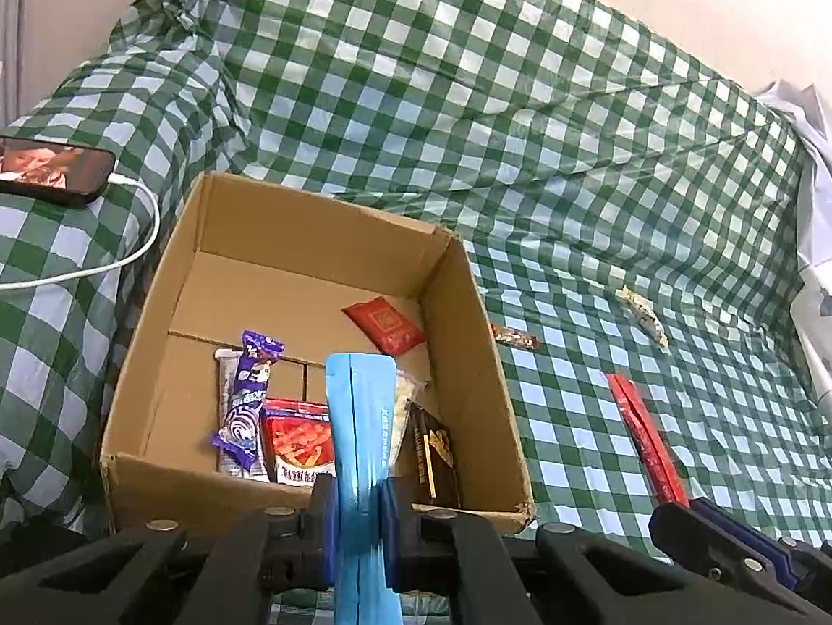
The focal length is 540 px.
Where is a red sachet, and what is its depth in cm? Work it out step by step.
Pixel: (395, 335)
Endpoints: (363, 302), (410, 349)
Apparent span = sqrt((410 - 363)^2 + (349 - 302)^2) = 66 px
Real span: about 7.3 cm
Depth = focal length * real span / apparent span = 540 * 7.3 / 66 = 59.7 cm
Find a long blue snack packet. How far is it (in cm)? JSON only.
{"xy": [238, 434], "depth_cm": 39.3}
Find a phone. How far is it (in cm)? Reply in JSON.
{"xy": [69, 175], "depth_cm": 36.2}
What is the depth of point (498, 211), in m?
0.814
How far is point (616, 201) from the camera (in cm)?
82.4
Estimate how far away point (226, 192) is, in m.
0.515
